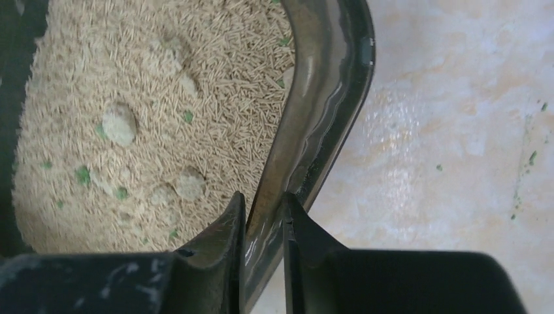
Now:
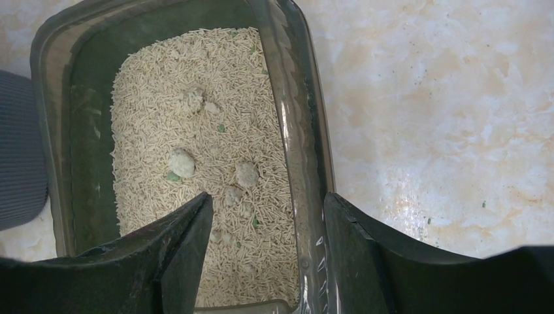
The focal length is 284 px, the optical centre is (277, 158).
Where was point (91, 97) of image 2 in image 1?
out of view
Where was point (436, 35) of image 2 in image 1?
out of view
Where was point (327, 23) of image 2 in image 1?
out of view
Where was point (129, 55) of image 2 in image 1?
out of view
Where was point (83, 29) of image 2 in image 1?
out of view
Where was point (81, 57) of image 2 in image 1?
out of view
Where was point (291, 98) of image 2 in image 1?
moved
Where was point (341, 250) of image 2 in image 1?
on the gripper
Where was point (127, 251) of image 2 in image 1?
on the gripper
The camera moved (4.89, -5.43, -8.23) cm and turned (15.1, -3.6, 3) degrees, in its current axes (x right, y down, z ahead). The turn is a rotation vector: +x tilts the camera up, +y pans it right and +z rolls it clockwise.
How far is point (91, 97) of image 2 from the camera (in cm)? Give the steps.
Same point in image 1: out of view, so can't triangulate
Depth ~ 30.3 cm
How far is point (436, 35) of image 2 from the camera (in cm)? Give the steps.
Same point in image 1: out of view, so can't triangulate
Depth ~ 27.1 cm
